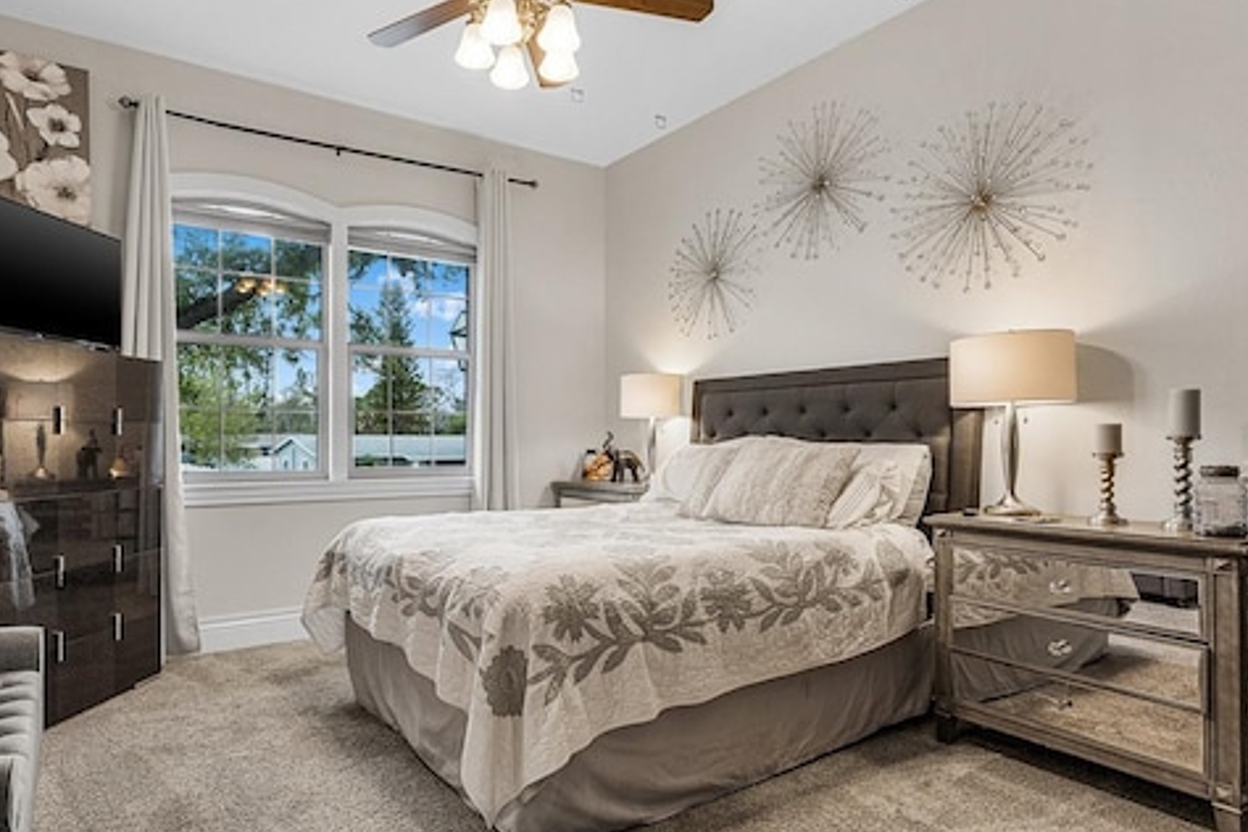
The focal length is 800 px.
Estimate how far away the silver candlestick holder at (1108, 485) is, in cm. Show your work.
Opposite edges: (1110, 453), (1110, 527)
Physical size ≈ 23.6 cm
Size in pixels = 527 − 453 = 74 px
Depth = focal length × physical size ÷ size in pixels = 800 × 23.6 ÷ 74 = 255.1 cm
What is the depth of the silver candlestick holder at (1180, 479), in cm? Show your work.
Opposite edges: (1182, 437), (1180, 532)
Physical size ≈ 28.7 cm
Size in pixels = √((1182 − 1180)² + (532 − 437)²) = 95 px
Depth = focal length × physical size ÷ size in pixels = 800 × 28.7 ÷ 95 = 241.7 cm
